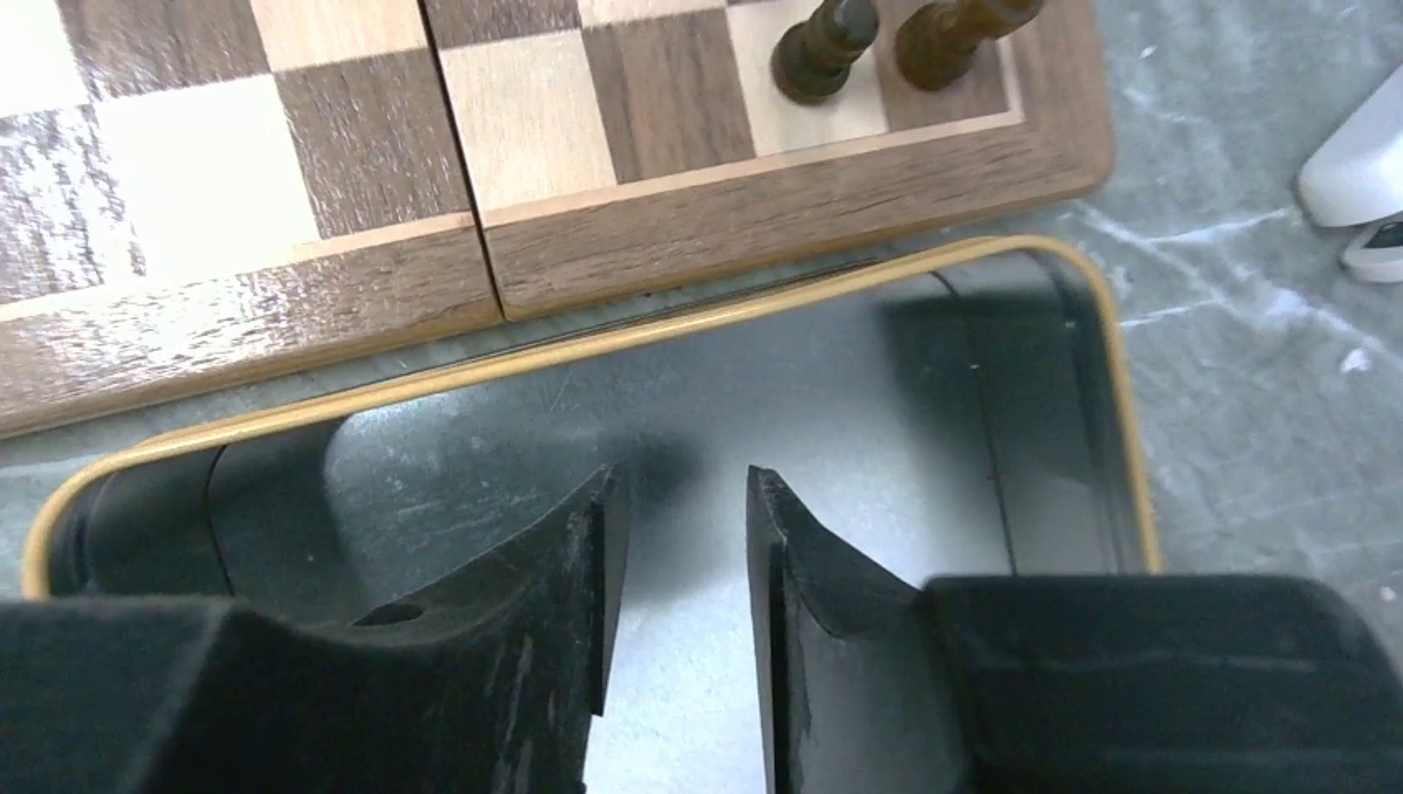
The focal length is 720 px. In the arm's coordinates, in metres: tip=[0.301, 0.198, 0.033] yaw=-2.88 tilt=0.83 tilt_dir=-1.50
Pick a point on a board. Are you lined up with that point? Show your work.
Board: pixel (659, 177)
Spot straight below the gripper: (670, 465)
Offset right in the image ~ -0.006 m
Offset up in the image ~ 0.063 m
Image right, in the arm's axes = (cos(yaw), sin(yaw)) = (cos(-2.88), sin(-2.88)) = (-0.966, -0.259)
Image up, in the arm's axes = (-sin(yaw), cos(yaw)) = (0.259, -0.966)
Move = offset right * image right + offset up * image up = -0.006 * (-0.966, -0.259) + 0.063 * (0.259, -0.966) = (0.022, -0.059) m
Target = tip + move = (0.301, 0.198) + (0.022, -0.059) = (0.323, 0.139) m
Length of the move = sqrt(0.022**2 + (-0.059)**2) = 0.063 m
Lined up (within 0.02 m)? 0.063 >= 0.02, so no
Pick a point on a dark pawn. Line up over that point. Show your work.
Dark pawn: pixel (821, 45)
Spot straight below the gripper: (670, 465)
Offset right in the image ~ 0.022 m
Offset up in the image ~ 0.084 m
Image right, in the arm's axes = (cos(yaw), sin(yaw)) = (cos(-2.88), sin(-2.88)) = (-0.966, -0.259)
Image up, in the arm's axes = (-sin(yaw), cos(yaw)) = (0.259, -0.966)
Move = offset right * image right + offset up * image up = 0.022 * (-0.966, -0.259) + 0.084 * (0.259, -0.966) = (0.001, -0.087) m
Target = tip + move = (0.301, 0.198) + (0.001, -0.087) = (0.302, 0.111) m
Length of the move = sqrt(0.001**2 + (-0.087)**2) = 0.087 m
Lined up to begin with (within 0.02 m)? 0.087 >= 0.02, so no
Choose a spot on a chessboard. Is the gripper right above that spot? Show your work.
Chessboard: pixel (323, 181)
Spot straight below the gripper: (670, 465)
Offset right in the image ~ -0.069 m
Offset up in the image ~ 0.060 m
Image right, in the arm's axes = (cos(yaw), sin(yaw)) = (cos(-2.88), sin(-2.88)) = (-0.966, -0.259)
Image up, in the arm's axes = (-sin(yaw), cos(yaw)) = (0.259, -0.966)
Move = offset right * image right + offset up * image up = -0.069 * (-0.966, -0.259) + 0.060 * (0.259, -0.966) = (0.082, -0.040) m
Target = tip + move = (0.301, 0.198) + (0.082, -0.040) = (0.383, 0.158) m
Length of the move = sqrt(0.082**2 + (-0.040)**2) = 0.091 m
Lined up (within 0.02 m)? 0.091 >= 0.02, so no
